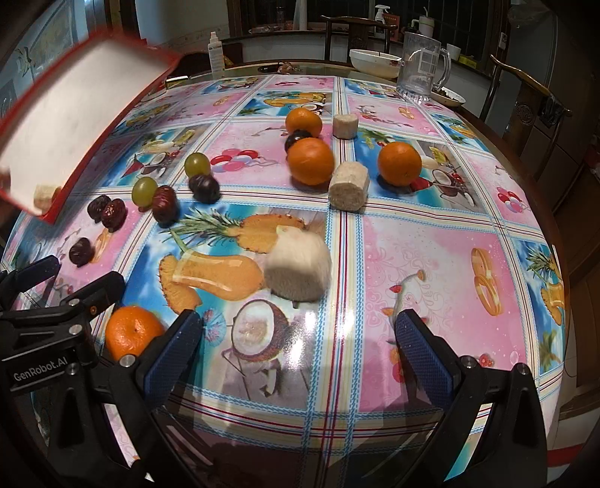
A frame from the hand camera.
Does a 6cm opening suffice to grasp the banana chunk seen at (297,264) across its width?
Yep
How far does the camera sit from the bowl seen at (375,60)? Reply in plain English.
Close to 46.0cm.
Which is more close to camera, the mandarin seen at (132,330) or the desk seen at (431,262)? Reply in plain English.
That's the mandarin.
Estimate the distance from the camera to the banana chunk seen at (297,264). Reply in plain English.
Depth: 10.4cm.
